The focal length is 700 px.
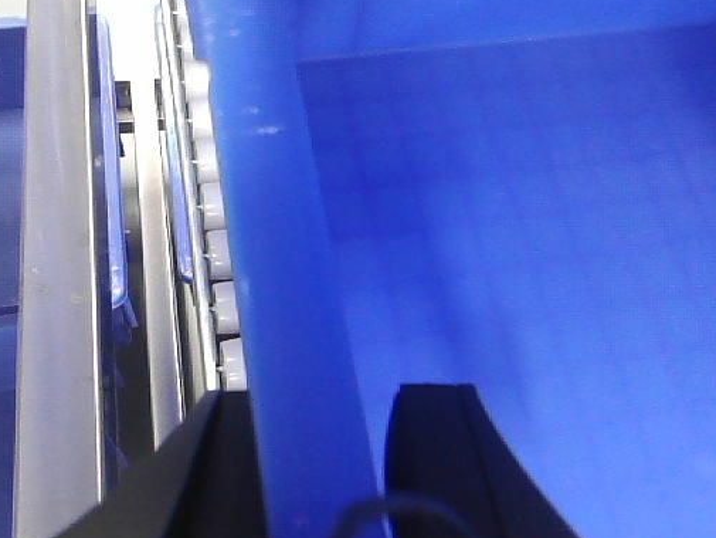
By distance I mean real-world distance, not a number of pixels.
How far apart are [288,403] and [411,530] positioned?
0.070ft

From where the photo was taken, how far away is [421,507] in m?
0.085

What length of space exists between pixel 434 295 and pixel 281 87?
178 mm

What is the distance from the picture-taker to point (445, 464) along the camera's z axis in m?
0.092

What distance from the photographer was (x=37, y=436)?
31.8 cm

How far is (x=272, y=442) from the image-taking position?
8.8cm

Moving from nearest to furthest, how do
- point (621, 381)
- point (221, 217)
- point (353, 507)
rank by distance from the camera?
point (353, 507), point (621, 381), point (221, 217)

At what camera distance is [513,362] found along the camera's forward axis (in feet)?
0.919

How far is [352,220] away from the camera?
0.966 feet

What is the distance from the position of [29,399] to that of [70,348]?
0.029 metres

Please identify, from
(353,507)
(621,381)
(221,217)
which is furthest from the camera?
(221,217)

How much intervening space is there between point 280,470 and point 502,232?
0.743 feet

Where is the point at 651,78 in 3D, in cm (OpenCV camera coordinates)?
(13.8, -9.0, 33.6)

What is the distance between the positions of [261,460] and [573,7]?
11.43 inches

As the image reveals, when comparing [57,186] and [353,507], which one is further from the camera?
[57,186]

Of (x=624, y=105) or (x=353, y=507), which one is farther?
(x=624, y=105)

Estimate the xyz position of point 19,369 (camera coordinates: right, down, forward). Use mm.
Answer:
(-161, 48, 333)

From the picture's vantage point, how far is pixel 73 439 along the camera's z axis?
32.1 cm

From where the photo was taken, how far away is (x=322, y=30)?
302 mm

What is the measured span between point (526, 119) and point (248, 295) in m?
0.247

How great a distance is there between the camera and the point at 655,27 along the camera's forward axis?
34.5cm

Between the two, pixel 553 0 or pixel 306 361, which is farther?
pixel 553 0

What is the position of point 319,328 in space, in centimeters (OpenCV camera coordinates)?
(-0.5, 0.8, 10.0)
